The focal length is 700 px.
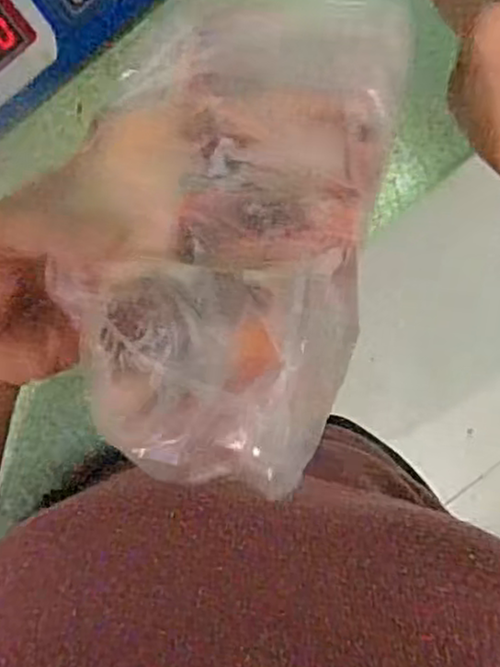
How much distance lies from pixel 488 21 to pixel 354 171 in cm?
12.0

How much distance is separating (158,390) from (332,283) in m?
0.064

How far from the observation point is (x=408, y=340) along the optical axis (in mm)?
1270

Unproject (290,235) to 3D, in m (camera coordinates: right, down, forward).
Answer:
(0.013, -0.031, 0.225)

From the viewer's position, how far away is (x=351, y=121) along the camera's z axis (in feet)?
0.764

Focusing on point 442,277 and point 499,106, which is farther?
point 442,277

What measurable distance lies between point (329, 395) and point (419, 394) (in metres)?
1.080

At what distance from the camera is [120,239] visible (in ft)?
0.812

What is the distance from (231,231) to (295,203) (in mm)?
23

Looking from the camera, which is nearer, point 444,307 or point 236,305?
point 236,305

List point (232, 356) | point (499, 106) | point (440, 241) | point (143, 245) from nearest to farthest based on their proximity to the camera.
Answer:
point (232, 356), point (143, 245), point (499, 106), point (440, 241)

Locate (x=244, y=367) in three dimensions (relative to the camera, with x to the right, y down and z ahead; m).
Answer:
(-0.002, 0.010, 0.211)

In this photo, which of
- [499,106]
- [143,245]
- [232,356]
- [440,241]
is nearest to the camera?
[232,356]

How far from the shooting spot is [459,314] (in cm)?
122.3

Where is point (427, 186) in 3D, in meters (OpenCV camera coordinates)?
(0.111, -0.092, 0.446)

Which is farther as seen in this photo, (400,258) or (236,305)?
(400,258)

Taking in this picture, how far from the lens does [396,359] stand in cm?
127.7

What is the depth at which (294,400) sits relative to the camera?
0.700ft

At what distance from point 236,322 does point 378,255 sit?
1069mm

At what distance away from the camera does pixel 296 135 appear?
0.233 meters

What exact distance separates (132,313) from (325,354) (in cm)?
6.4

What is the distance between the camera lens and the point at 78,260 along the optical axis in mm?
250

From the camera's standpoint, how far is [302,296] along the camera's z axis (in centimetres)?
21.8
